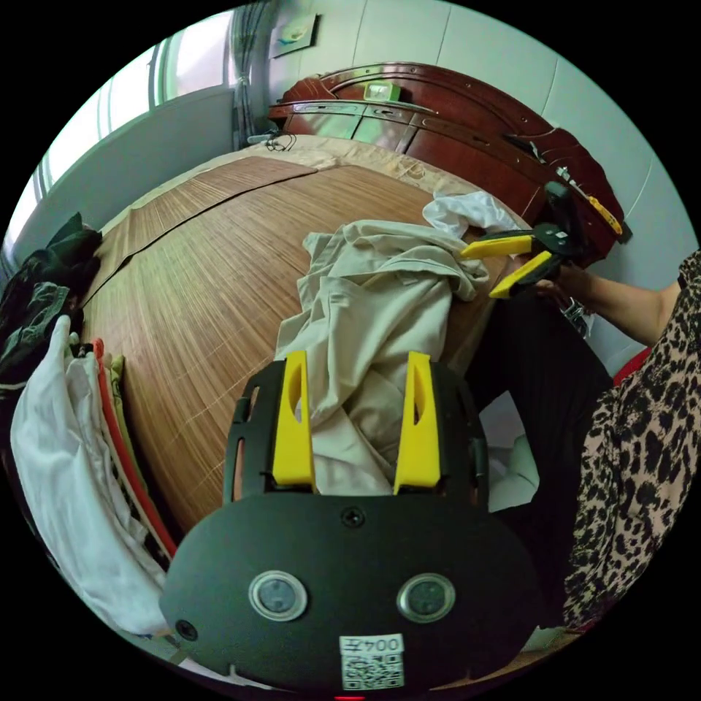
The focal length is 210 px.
Input: Compute the depth of the point at [261, 435] in camera coordinates. No need to be exact.
Output: Around 72 mm.
Input: Compute the depth of the point at [507, 493] in camera coordinates. No need to be exact.
Output: Around 306 mm.
Input: Compute the depth of the point at [525, 342] in camera coordinates. No need to be exact.
Output: Around 315 mm.
Input: Compute the depth of the point at [192, 263] in camera coordinates. No need to be exact.
Output: Around 328 mm.
Input: Compute the depth of the point at [303, 222] in camera coordinates. No need to be exact.
Output: Around 409 mm.
